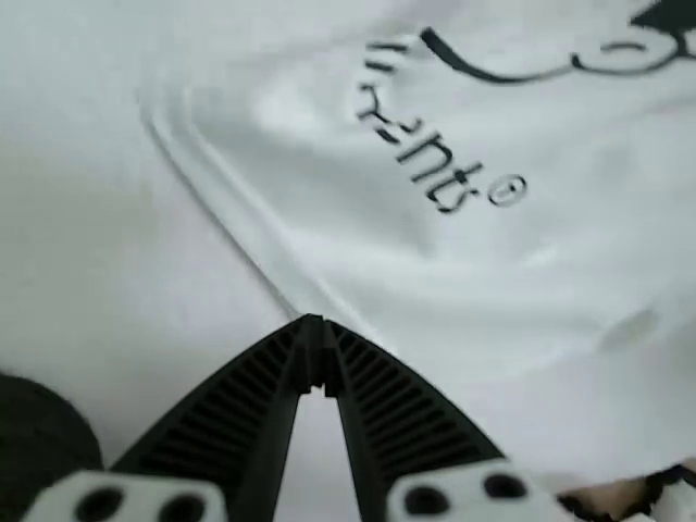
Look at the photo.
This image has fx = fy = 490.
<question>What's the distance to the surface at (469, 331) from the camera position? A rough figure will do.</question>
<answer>20 centimetres or so.</answer>
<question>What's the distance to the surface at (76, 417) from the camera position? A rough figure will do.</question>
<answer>21 centimetres or so.</answer>
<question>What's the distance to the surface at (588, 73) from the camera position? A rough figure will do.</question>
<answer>16 centimetres or so.</answer>
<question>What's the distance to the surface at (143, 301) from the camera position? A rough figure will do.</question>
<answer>19 centimetres or so.</answer>
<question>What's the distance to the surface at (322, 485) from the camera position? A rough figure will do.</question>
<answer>24 centimetres or so.</answer>
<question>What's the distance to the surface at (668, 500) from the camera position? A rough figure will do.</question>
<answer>25 centimetres or so.</answer>
